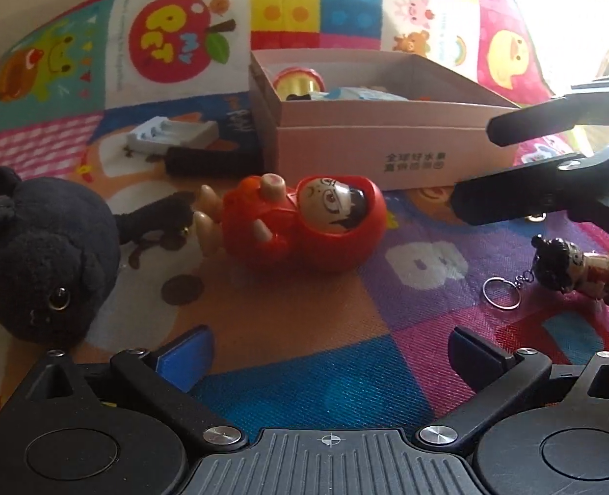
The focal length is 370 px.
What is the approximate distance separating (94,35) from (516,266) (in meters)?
0.546

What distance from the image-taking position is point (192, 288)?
187 mm

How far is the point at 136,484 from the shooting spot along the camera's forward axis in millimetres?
44

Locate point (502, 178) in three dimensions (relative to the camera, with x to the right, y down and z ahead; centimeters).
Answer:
(6.8, -2.4, 11.2)

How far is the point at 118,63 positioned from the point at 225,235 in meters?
0.386

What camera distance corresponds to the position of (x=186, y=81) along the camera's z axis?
0.431 meters

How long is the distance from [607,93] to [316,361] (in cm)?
19.5

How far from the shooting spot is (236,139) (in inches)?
12.90

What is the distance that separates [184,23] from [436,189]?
39.2 centimetres

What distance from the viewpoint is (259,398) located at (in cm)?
14.1

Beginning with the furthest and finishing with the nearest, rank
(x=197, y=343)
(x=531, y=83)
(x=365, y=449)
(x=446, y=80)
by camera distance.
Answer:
(x=531, y=83) > (x=446, y=80) > (x=197, y=343) > (x=365, y=449)

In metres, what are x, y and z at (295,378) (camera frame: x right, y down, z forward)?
(-0.004, 0.056, 0.149)

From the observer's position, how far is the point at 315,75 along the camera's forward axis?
0.333 metres

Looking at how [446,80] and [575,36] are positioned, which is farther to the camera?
[575,36]

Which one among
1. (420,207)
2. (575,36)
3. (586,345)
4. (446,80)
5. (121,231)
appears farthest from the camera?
(575,36)

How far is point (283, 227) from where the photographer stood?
169 mm

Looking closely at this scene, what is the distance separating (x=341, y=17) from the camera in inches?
18.11

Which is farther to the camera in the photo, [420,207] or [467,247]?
[420,207]

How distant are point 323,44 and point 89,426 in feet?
1.737

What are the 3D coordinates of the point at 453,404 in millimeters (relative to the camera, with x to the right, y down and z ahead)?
(62, 68, 137)

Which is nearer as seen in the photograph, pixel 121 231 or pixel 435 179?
pixel 121 231

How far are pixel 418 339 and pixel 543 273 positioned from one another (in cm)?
8.6

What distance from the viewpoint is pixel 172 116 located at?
1.248 ft
